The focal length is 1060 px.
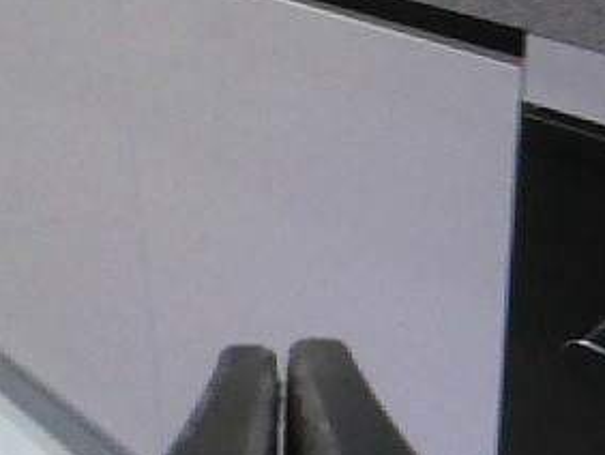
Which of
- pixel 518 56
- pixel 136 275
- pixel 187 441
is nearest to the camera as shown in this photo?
pixel 187 441

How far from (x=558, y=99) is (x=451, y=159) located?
107 mm

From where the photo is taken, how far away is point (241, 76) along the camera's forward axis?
882 mm

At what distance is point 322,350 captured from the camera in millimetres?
115

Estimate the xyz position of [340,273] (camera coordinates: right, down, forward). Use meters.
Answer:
(0.031, 0.039, 0.888)

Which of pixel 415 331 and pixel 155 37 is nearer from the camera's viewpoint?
pixel 415 331

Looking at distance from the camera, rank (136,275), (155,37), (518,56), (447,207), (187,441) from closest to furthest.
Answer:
1. (187,441)
2. (518,56)
3. (447,207)
4. (155,37)
5. (136,275)

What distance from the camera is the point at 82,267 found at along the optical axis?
122.5 cm

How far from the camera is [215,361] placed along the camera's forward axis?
1.09 m

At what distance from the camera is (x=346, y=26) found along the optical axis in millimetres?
773

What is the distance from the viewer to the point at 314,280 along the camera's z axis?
0.92 meters

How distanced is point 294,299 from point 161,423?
14.09 inches

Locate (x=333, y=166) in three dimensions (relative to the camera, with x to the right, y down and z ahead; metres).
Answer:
(0.024, -0.049, 0.843)

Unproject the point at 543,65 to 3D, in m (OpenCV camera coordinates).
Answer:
(0.152, -0.102, 0.665)

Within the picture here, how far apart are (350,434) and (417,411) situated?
0.81 m

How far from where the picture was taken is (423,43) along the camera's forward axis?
2.384ft

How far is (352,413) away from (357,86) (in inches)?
27.70

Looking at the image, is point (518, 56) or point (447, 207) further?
point (447, 207)

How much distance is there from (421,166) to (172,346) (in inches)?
18.28

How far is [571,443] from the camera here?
30.10 inches

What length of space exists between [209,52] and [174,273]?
27.1cm

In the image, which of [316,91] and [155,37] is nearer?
[316,91]

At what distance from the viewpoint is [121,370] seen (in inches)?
49.28
